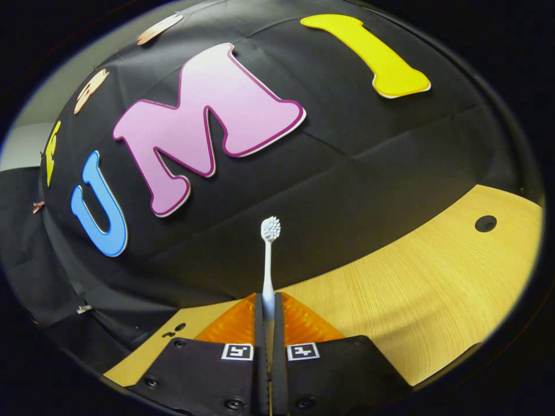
1. How far is it from the spot at pixel (327, 140) over to the spot at pixel (403, 185) in centimetres? Return JSON.
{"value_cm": 16.8}
2. depth from camera for the spot at pixel (153, 145)
In centimetres, please. Return JSON.
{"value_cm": 29.4}
3. Need depth of the spot at pixel (353, 88) from the camera. In centimetres, please. Return JSON.
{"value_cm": 23.2}
4. Distance from camera: which is greater, the spot at pixel (327, 140) or the spot at pixel (148, 242)? Return JSON.
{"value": "spot at pixel (148, 242)"}
5. I'd like the distance from the camera to the spot at pixel (201, 340). In centimetres, please. Return JSON.
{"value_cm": 6.5}
6. Camera distance of the spot at pixel (403, 185) in centimetres? Return JSON.
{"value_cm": 28.2}
7. How far does the camera sit from the spot at pixel (260, 288) in centimetres? Return JSON.
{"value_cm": 42.2}
